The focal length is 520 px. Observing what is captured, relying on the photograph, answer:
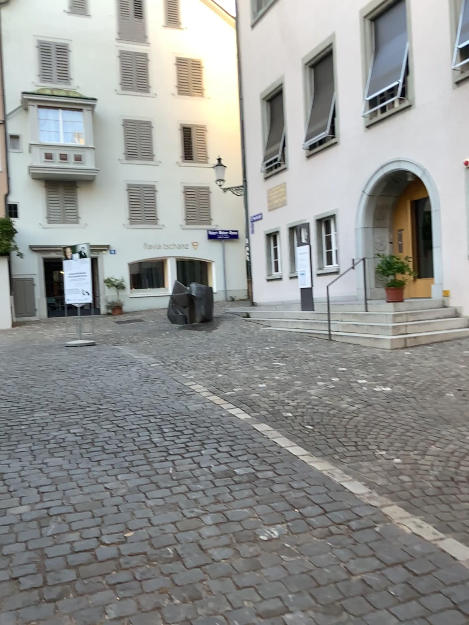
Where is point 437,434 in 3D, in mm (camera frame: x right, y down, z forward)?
(1697, 1074, 4324)

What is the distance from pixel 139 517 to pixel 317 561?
3.46ft

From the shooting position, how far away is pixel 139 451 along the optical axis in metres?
4.09

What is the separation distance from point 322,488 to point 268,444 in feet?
3.06

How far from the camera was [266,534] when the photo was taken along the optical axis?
2.82 metres

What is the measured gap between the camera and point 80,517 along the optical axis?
3010 millimetres

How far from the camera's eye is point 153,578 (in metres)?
2.41

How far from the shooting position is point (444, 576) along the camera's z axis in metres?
2.45

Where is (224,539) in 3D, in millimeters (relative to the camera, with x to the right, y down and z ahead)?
(-46, 1244, 2760)

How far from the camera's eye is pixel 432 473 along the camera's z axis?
3631 millimetres

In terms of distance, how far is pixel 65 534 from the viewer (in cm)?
282

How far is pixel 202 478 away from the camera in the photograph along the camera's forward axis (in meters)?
3.56

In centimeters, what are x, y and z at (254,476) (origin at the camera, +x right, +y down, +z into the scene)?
(14, 119, 362)

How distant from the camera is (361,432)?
14.7ft
